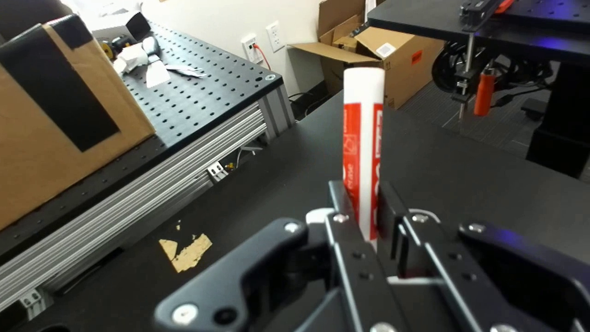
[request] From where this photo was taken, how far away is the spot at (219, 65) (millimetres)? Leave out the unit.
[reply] 529
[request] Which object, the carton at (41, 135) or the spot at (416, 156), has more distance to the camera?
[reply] spot at (416, 156)
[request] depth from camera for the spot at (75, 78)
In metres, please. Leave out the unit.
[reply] 0.349
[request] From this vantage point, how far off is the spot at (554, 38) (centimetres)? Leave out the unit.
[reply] 39.0
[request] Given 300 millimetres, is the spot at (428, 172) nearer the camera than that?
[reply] Nope.
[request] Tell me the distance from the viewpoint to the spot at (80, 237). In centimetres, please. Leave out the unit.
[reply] 39.7
